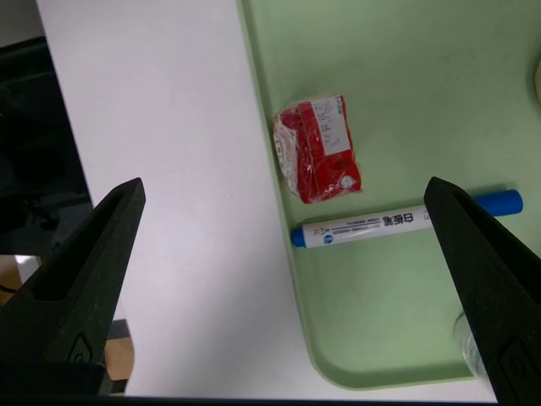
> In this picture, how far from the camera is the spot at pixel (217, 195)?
10.4 inches
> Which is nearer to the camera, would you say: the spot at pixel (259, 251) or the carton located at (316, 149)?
the carton located at (316, 149)
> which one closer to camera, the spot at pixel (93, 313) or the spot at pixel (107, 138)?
the spot at pixel (93, 313)
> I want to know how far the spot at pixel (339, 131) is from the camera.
6.3 inches
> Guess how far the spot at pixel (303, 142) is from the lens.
6.4 inches
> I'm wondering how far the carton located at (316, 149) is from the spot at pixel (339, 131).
0.5 inches
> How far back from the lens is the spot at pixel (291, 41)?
9.5 inches
